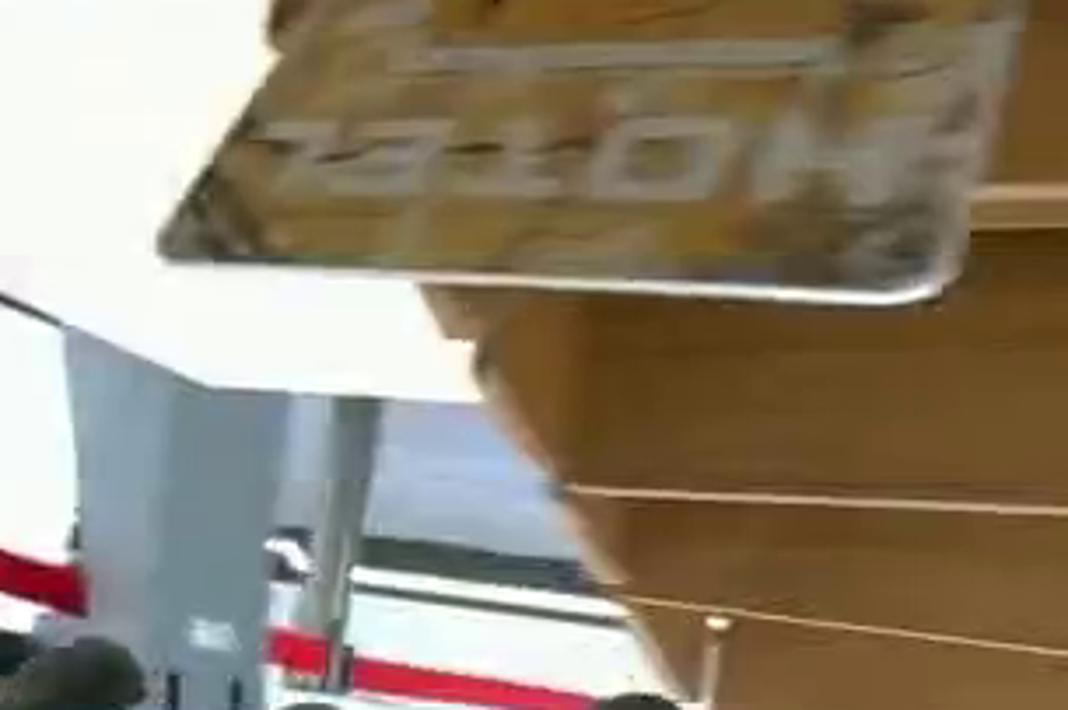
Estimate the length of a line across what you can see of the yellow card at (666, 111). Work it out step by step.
Real span ≈ 5.2 cm
Edges: (250, 111), (996, 111)
Span in pixels = 996 − 250 = 746 px
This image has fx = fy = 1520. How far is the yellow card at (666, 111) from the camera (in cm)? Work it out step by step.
Depth = focal length × real span ÷ span in pixels = 1520 × 5.2 ÷ 746 = 10.6 cm
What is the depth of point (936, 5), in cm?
9.7
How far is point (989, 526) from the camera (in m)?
0.178
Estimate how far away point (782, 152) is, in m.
0.092
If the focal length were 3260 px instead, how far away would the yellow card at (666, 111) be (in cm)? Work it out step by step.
Depth = focal length × real span ÷ span in pixels = 3260 × 5.2 ÷ 746 = 22.7 cm
